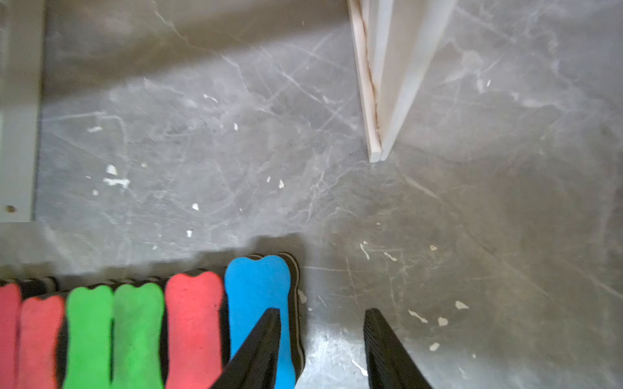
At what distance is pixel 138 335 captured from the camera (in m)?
0.132

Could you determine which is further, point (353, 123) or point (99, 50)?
point (99, 50)

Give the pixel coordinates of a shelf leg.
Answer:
[387,101]

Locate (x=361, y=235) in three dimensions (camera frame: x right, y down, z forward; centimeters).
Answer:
(2.7, 2.2, 13.4)

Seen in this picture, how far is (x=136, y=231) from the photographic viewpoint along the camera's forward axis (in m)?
0.163

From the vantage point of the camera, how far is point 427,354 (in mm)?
122

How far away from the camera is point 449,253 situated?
12.5 centimetres

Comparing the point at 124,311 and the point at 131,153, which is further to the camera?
the point at 131,153

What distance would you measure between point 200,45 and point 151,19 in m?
0.055

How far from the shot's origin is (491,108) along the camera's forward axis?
5.05 inches

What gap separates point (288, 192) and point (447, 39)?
0.440 feet

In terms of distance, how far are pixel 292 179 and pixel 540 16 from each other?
0.173 m

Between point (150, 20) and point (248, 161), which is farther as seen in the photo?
point (150, 20)

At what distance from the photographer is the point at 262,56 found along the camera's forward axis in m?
0.159

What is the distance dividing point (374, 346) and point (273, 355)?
41 millimetres

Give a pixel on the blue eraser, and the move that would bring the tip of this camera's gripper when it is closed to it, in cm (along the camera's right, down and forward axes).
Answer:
(258, 289), offset (-3.4, -0.2, 2.7)

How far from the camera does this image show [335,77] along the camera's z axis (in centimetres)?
14.8

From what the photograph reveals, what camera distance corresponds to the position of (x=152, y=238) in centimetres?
16.0

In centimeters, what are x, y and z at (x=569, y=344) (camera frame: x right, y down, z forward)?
(12.8, 7.0, 11.1)
